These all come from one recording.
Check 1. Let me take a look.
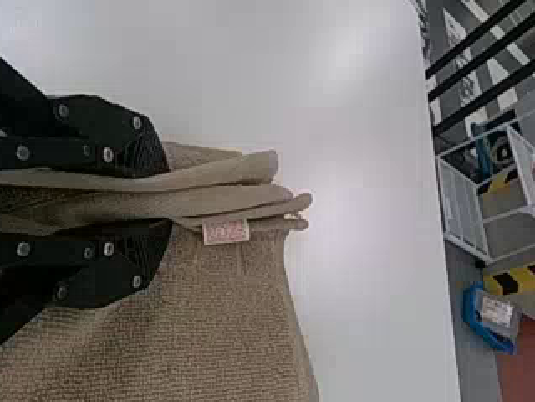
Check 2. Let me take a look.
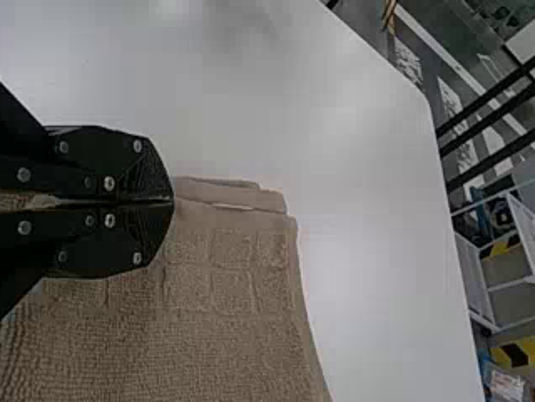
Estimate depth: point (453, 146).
222.6 centimeters.
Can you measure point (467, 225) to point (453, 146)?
61.6 centimeters.
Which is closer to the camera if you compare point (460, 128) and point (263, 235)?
Point (263, 235).
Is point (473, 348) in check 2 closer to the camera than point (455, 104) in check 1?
Yes.
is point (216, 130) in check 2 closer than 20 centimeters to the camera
No.
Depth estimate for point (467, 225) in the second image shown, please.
246.6 centimeters.
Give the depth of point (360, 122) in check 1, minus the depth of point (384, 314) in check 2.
8.1 centimeters.
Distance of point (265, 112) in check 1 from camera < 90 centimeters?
Yes.
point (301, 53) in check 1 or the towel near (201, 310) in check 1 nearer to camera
The towel near (201, 310) in check 1.
